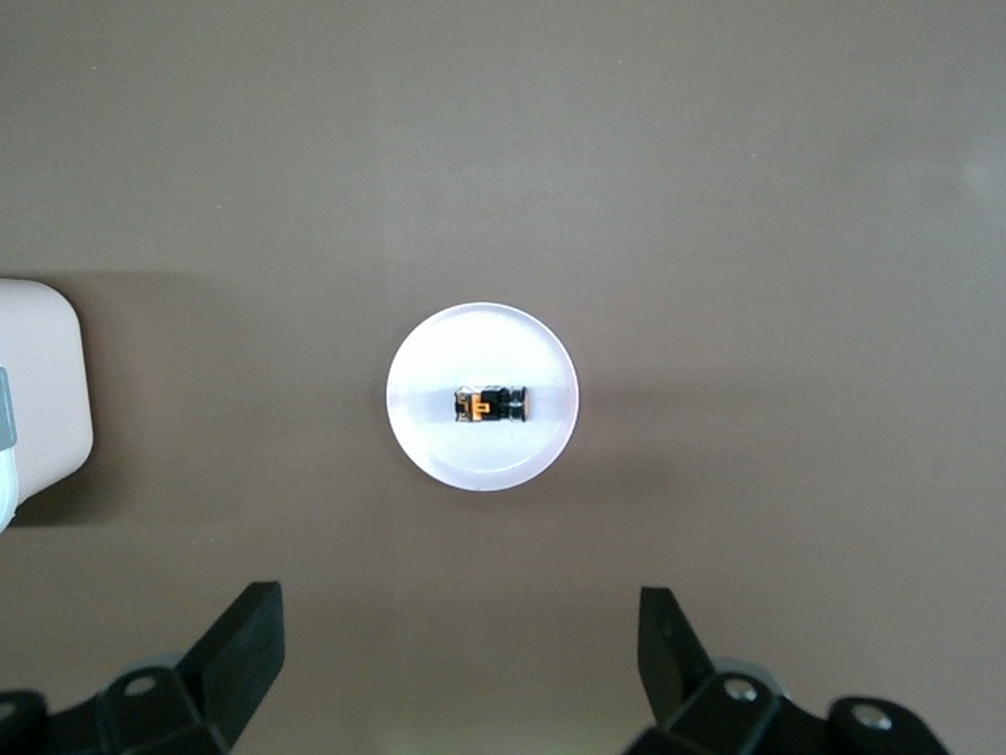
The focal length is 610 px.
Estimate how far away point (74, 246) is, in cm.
58.6
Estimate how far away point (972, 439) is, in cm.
60.1
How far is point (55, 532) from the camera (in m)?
0.64
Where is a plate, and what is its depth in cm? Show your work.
Pixel: (473, 345)
Edge pixels: (387, 396), (577, 396)
Apparent size = 577 - 387 = 190 px
True size ~ 18.4 cm
Depth = focal length * true size / apparent size = 610 * 18.4 / 190 = 59.1 cm
